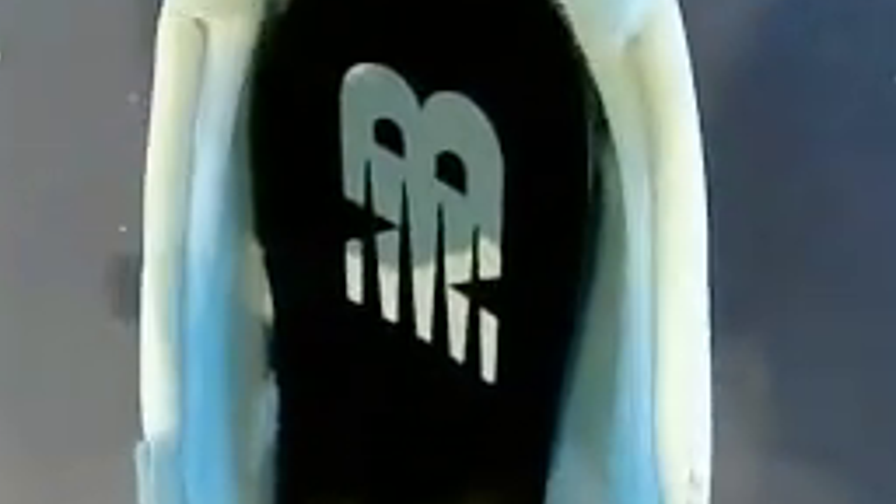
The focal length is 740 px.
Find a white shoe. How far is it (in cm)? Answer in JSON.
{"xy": [425, 208], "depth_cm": 12.9}
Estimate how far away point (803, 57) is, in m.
0.154
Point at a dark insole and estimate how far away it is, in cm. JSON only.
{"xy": [425, 127], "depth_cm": 12.3}
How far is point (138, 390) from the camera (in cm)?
19.1
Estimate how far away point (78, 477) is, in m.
0.201
